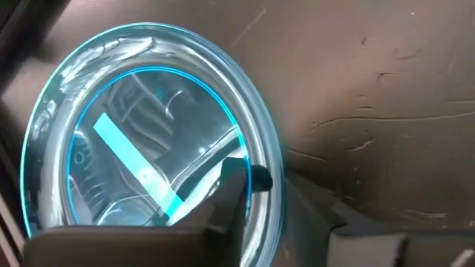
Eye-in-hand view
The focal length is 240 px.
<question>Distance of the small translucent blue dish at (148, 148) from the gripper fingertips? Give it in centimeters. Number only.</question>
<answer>6.4</answer>
